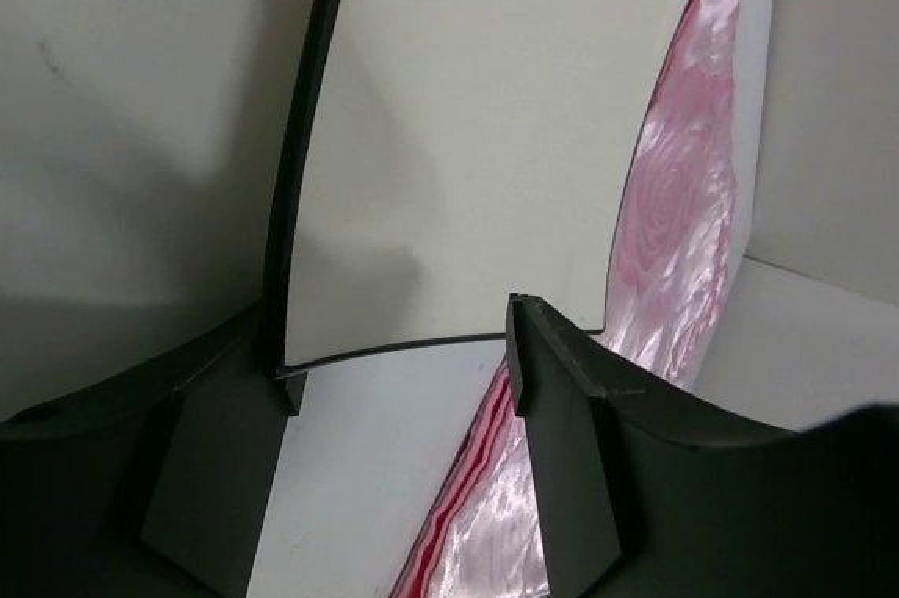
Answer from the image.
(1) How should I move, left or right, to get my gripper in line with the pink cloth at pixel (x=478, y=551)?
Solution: right
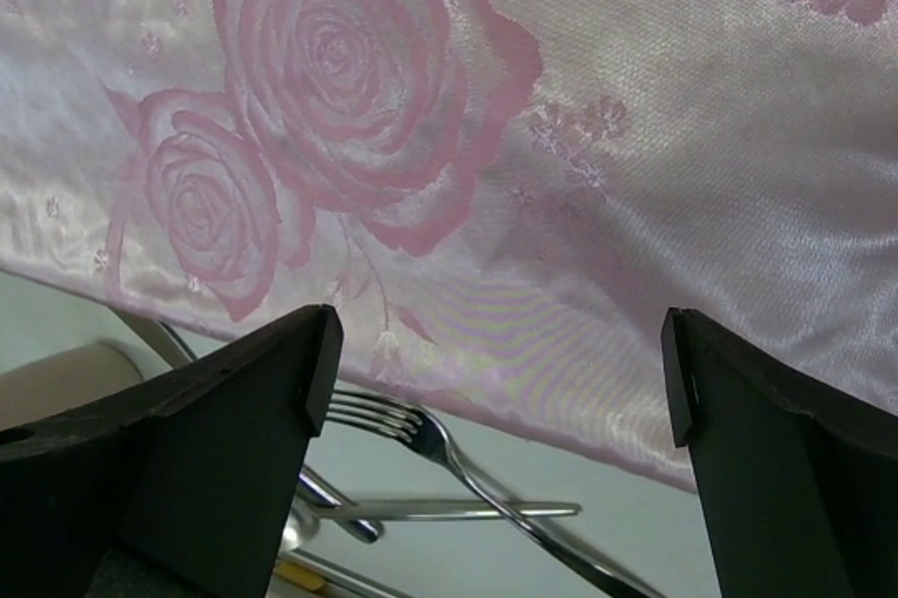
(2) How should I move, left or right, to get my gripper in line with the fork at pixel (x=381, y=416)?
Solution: left
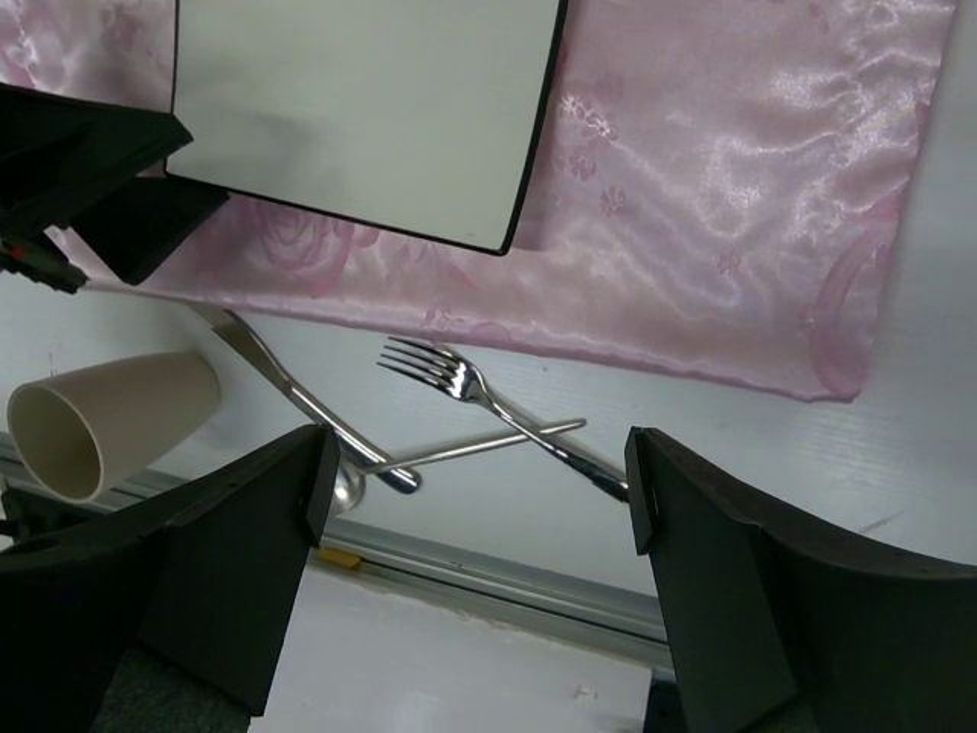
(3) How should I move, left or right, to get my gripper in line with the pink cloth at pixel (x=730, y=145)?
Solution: right
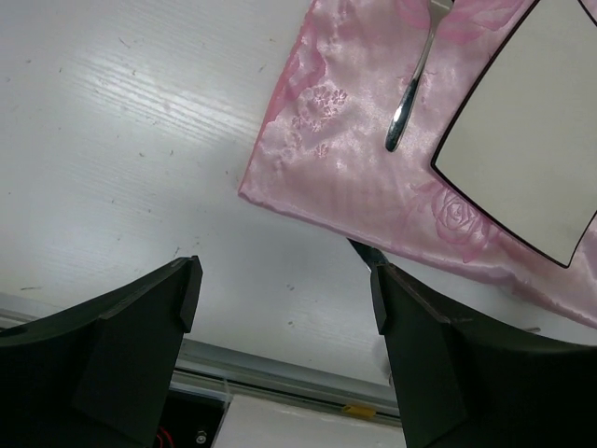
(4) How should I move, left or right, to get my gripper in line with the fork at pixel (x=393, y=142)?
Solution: right
